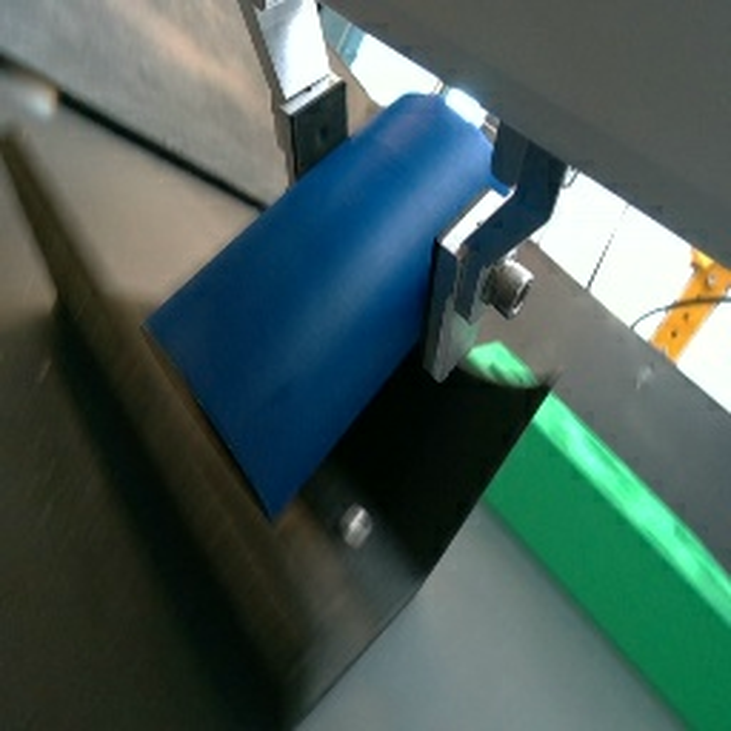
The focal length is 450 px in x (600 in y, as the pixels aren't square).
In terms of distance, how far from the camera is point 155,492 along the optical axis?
115 mm

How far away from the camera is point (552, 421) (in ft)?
0.994

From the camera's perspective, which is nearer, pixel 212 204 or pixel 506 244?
pixel 506 244

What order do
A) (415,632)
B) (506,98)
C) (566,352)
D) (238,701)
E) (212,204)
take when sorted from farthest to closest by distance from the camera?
(566,352) > (212,204) > (415,632) > (238,701) > (506,98)

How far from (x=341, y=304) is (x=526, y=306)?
502 millimetres

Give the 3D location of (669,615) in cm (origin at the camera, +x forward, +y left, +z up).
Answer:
(23.5, -16.6, -10.0)

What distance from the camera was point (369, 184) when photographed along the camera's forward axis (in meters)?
0.118

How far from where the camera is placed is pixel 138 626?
0.294 feet

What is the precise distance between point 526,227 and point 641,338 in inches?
19.83

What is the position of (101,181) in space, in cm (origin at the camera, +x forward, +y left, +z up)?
(22.7, 13.1, 7.1)

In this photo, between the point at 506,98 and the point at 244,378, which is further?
the point at 244,378

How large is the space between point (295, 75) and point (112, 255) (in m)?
0.105

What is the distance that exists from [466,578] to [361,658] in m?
0.085

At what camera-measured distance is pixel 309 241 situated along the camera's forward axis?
0.109 meters

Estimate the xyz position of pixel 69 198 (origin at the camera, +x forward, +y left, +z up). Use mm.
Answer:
(193, 126, 55)

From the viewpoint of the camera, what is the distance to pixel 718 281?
1.700 feet

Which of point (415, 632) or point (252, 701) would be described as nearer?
point (252, 701)

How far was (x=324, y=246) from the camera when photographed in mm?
109

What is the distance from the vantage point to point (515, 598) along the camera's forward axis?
0.687 feet

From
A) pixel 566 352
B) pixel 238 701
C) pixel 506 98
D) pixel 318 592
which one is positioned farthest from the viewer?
pixel 566 352

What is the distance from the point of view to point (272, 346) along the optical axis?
100mm

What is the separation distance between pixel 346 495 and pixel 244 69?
363 millimetres

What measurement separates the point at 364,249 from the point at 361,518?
0.064 meters
